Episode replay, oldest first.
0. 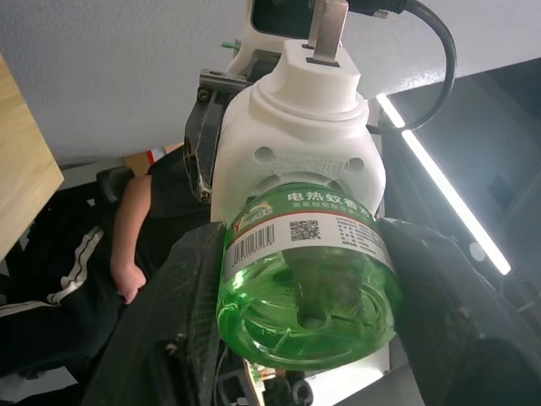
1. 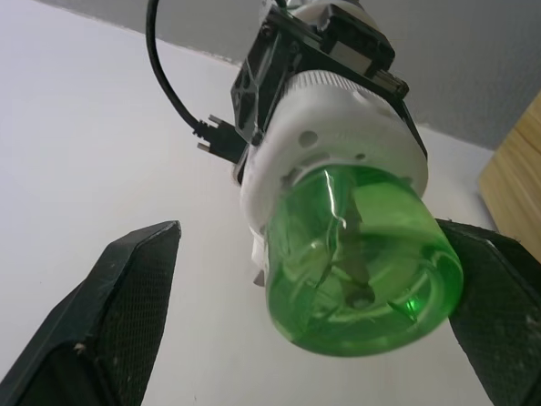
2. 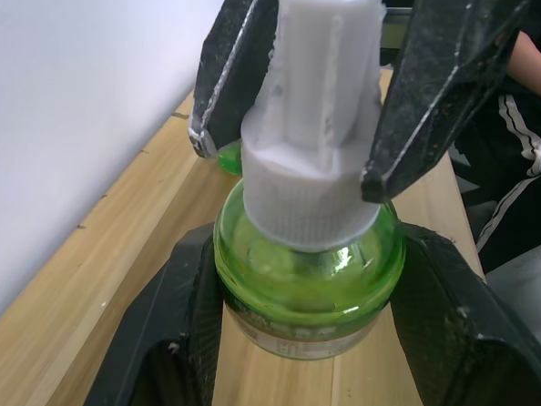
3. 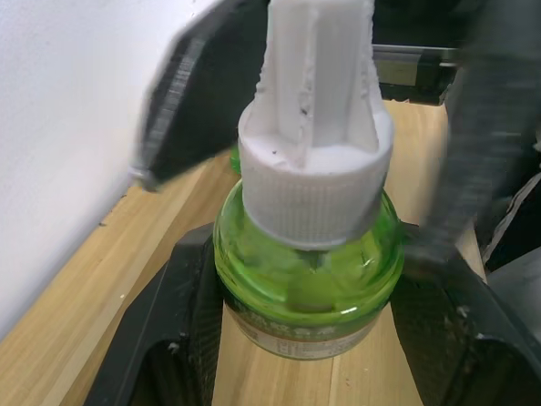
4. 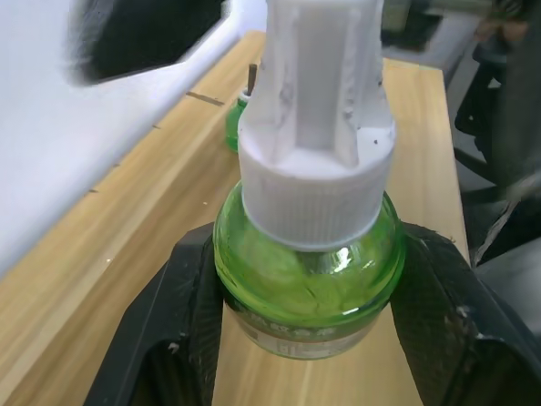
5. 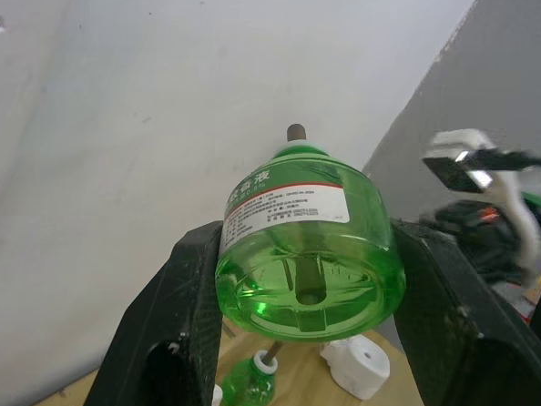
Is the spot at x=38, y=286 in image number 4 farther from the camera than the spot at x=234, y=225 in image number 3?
Yes.
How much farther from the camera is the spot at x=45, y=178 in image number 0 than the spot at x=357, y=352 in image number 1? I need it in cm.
34.1
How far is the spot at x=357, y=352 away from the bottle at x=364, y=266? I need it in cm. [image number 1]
2.4
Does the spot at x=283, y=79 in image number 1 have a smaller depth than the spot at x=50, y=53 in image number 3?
Yes.
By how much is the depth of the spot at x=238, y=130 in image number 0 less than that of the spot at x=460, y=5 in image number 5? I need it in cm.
41.1
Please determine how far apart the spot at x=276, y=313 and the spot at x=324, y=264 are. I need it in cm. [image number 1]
1.7
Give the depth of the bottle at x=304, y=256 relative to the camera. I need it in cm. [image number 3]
6.3
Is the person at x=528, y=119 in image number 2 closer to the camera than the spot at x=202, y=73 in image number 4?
No.
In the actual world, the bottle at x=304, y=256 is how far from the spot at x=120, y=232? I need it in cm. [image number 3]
24.1
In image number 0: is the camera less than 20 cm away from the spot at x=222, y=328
Yes.
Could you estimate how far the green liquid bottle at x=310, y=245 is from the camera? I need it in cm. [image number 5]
7.2
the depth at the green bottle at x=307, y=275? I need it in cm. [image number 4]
6.6
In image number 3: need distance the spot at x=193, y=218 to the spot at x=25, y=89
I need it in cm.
13.6
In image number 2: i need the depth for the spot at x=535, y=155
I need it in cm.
79.0
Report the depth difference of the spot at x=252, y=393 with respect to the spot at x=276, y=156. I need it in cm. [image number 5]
18.9
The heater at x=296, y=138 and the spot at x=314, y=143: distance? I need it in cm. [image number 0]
0.6
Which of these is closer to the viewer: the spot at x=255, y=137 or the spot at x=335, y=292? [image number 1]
spot at x=335, y=292
